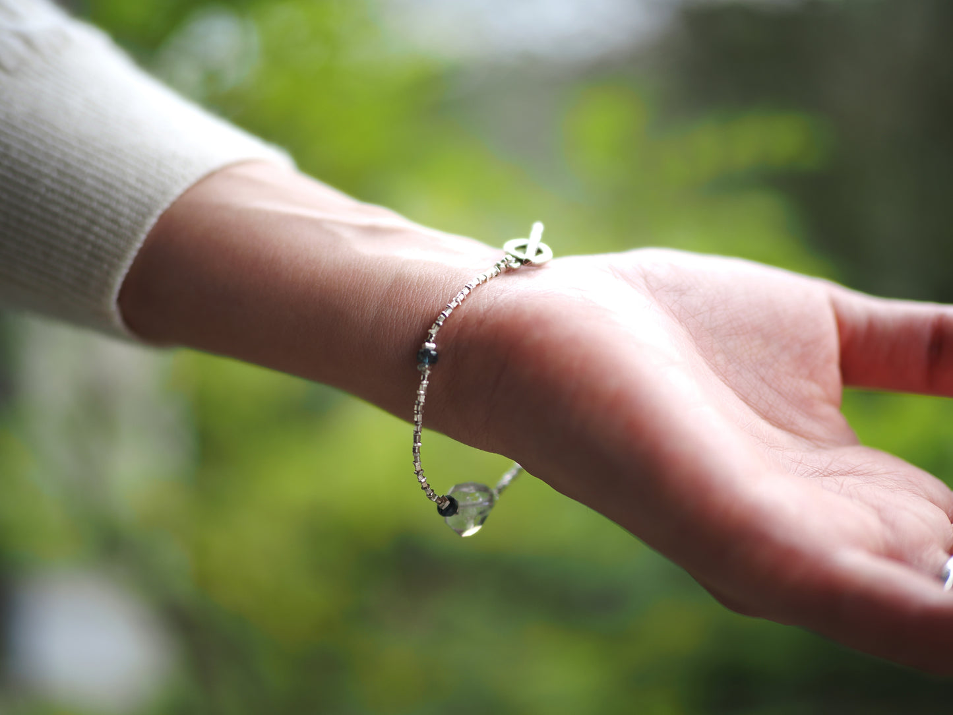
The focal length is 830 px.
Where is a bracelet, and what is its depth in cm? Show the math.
Pixel: (468, 493)
Edge pixels: (448, 524), (537, 221)
Size in the image = sqrt((537 - 448)**2 + (524 - 221)**2) = 316 px
Actual size ~ 7.5 cm
Distance = focal length * actual size / size in the image = 830 * 7.5 / 316 = 19.7 cm
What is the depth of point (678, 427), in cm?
15.0
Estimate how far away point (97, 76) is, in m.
0.209
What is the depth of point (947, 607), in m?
0.134
